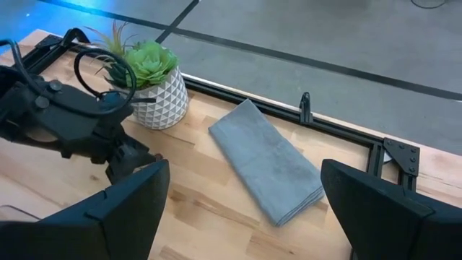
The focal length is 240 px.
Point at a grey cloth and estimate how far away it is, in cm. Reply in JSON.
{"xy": [278, 174], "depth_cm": 44.0}
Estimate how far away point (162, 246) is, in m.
0.395
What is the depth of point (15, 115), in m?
0.266
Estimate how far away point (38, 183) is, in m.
0.474
